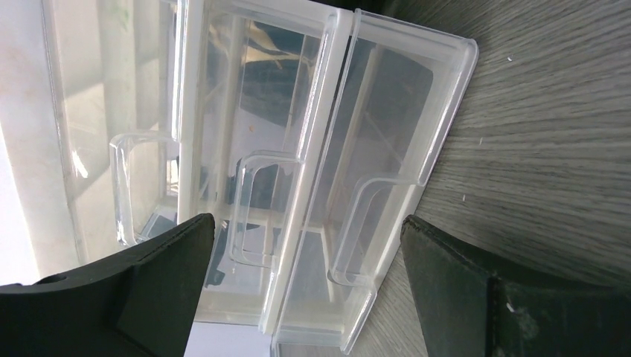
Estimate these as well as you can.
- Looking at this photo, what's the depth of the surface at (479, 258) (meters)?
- 0.091 m.
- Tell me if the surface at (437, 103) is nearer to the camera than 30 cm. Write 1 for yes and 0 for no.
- 1
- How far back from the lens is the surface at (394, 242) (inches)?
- 8.0 in.
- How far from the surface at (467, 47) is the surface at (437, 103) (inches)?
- 1.1 in.
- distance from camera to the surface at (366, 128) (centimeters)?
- 17.0 cm.
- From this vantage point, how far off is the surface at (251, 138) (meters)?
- 0.173 m.
